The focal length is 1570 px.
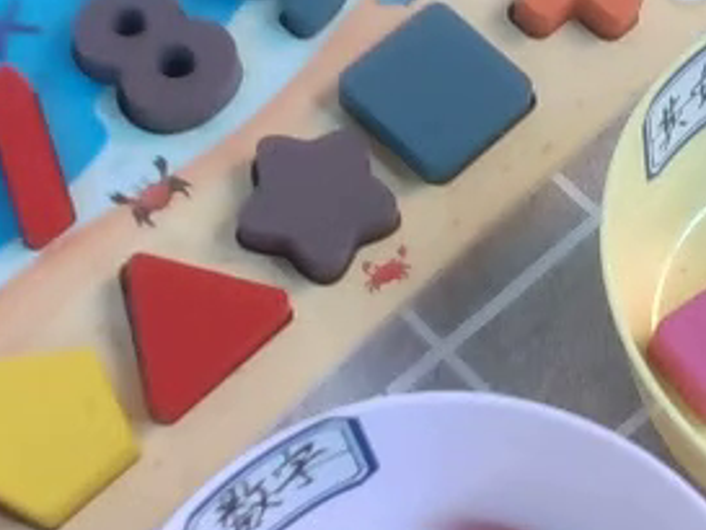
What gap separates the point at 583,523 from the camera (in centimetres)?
29.3

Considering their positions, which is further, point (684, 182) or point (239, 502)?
point (684, 182)

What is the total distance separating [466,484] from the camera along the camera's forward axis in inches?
11.77

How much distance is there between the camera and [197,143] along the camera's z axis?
1.162 feet

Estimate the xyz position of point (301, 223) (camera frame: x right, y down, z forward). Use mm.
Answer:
(-11, -9, 339)

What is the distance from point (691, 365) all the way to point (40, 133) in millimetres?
149

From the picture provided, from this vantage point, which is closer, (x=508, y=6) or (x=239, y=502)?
(x=239, y=502)

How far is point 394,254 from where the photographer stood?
0.34 m

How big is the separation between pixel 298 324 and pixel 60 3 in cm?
10.0

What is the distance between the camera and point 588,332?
0.34m

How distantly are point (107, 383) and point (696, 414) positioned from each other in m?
0.12

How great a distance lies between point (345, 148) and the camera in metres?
0.35

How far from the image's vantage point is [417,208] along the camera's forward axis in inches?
13.71

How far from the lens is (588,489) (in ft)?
0.94

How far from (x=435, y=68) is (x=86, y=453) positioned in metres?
0.12

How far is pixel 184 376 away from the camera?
323 mm

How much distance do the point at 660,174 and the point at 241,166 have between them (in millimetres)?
93

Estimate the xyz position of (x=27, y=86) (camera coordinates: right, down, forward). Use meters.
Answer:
(-0.072, -0.039, 0.356)

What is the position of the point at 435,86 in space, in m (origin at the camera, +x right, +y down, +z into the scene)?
(0.019, -0.041, 0.355)

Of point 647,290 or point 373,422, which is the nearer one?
point 373,422

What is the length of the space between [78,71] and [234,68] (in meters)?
0.04
